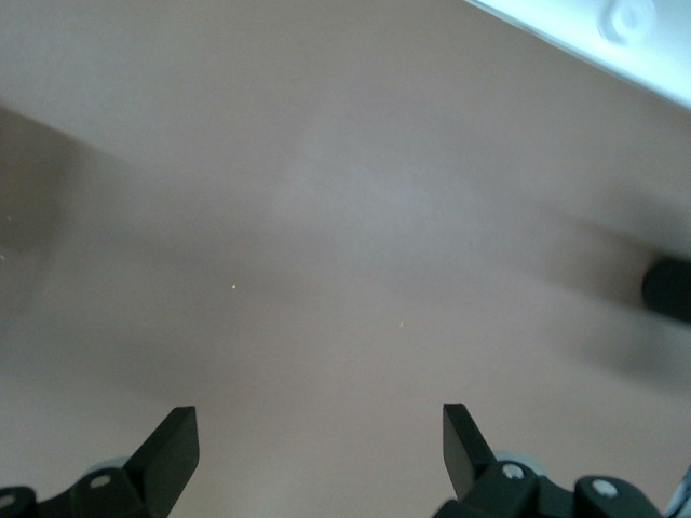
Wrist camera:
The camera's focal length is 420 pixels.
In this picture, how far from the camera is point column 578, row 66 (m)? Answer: 0.569
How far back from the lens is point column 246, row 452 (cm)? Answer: 62.1
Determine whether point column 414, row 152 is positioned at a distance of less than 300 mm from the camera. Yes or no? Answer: no
